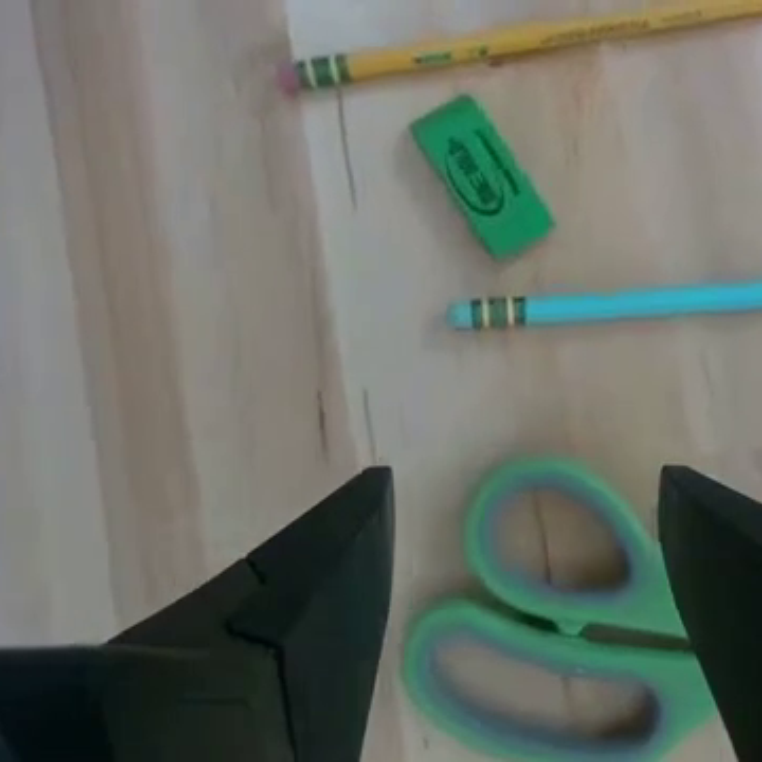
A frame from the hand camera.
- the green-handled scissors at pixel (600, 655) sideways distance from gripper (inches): right 0.8
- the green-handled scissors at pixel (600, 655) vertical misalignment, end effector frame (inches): down 2.8
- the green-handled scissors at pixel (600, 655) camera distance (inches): 6.8
